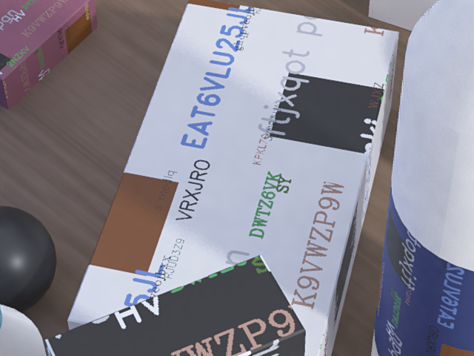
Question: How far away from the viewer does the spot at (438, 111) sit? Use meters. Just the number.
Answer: 0.530

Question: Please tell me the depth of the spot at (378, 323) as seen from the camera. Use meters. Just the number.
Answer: 0.679

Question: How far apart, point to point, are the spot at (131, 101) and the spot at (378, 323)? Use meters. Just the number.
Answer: 0.241

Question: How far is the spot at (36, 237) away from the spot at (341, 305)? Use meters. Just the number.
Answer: 0.160

